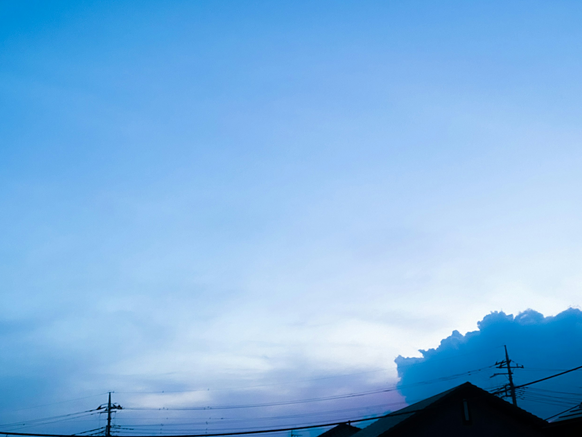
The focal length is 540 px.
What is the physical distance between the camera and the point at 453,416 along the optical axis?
948 inches

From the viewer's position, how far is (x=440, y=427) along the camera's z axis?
78.4 ft

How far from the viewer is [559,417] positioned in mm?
12418

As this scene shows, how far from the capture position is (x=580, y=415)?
11.6 metres

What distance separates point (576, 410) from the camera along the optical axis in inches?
490
